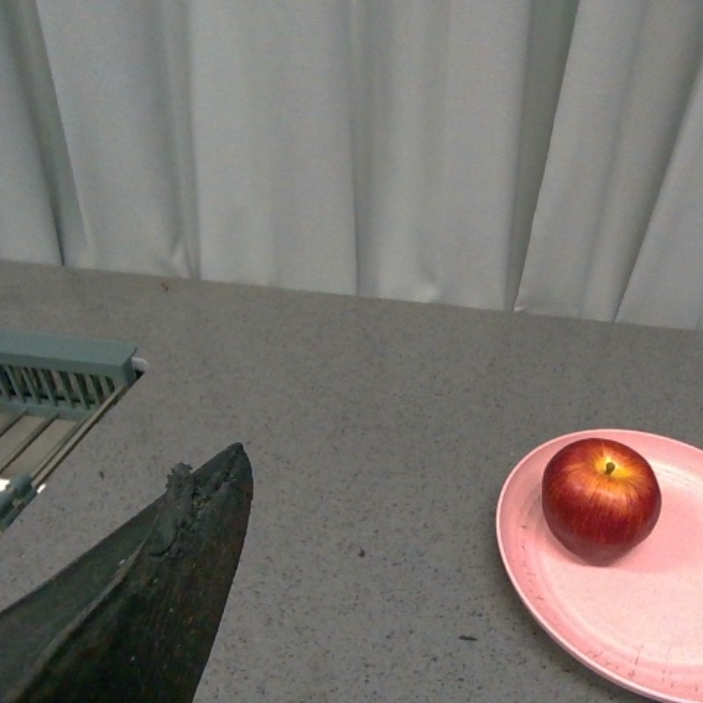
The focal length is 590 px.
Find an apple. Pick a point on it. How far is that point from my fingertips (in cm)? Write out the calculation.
Where the fingertips would meet: at (493, 468), depth ≈ 10.2 cm
Apple: at (601, 491), depth ≈ 38.2 cm
Ahead = object depth - fingertip depth = 38.2 - 10.2 = 28.0 cm
Right of the fingertips ≈ 9.9 cm
Down from the fingertips ≈ 6.6 cm
Total distance = sqrt(ahead^2 + right^2 + down^2) = sqrt(28.0^2 + 9.9^2 + 6.6^2) = 30.4 cm
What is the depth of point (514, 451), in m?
0.520
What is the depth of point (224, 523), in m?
0.087
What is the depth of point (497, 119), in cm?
60.7
